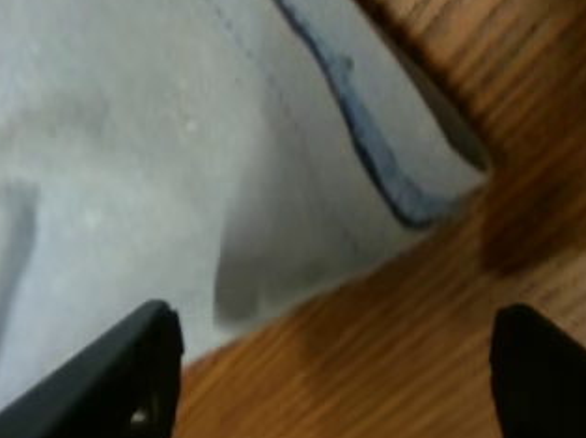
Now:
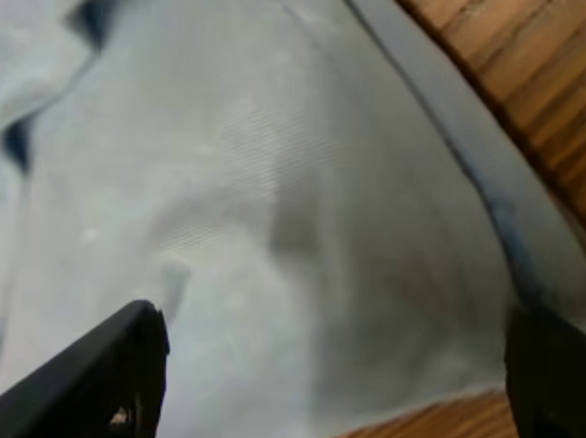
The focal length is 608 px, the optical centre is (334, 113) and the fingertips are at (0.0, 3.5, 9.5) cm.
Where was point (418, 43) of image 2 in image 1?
out of view
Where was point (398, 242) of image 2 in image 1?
[240, 122]
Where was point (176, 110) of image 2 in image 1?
out of view
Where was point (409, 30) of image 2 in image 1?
out of view
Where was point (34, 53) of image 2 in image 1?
out of view
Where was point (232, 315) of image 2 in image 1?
[90, 234]
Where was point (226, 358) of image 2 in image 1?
[90, 285]
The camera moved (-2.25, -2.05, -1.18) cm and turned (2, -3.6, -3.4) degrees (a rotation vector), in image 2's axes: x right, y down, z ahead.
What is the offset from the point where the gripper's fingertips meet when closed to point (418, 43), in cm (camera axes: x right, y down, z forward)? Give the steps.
In image 1: out of view, so can't triangulate
Depth by eye ≈ 10.6 cm
Right of the camera = (x - centre x) · depth / focal length = (418 - 334) · 10.6 / 608 = 1.5 cm
Down from the camera = (y - centre y) · depth / focal length = (43 - 113) · 10.6 / 608 = -1.2 cm
Offset = (right, down, depth) - fingertips = (1.5, -1.2, 10.6) - (0.0, 3.5, 9.5) = (1.5, -4.7, 1.1) cm
Between the fingers? no
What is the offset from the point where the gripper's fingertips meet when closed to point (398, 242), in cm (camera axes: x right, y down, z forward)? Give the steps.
In image 1: (240, 122)
Lens distortion: small
Without the rotation = (240, 122) rotated by (-2, 3.6, 3.4) degrees = (278, 139)
Parallax in x = 278 - 398 = -120 px
Pixels from centre = 278 - 334 = -56 px
Depth = (focal length · move right - pixels from centre · move ahead) / parallax = (608 · (-2.25) - (-56) · (-1.18)) / (-120) = (-1368 - 66.08) / (-120) = -1434.08 / (-120) = 12.0 cm
Right of the camera = (x - centre x) · depth / focal length = (398 - 334) · 12.0 / 608 = 1.3 cm
Down from the camera = (y - centre y) · depth / focal length = (242 - 113) · 12.0 / 608 = 2.5 cm
Offset = (right, down, depth) - fingertips = (1.3, 2.5, 12.0) - (0.0, 3.5, 9.5) = (1.3, -1.0, 2.5) cm
Between the fingers? no
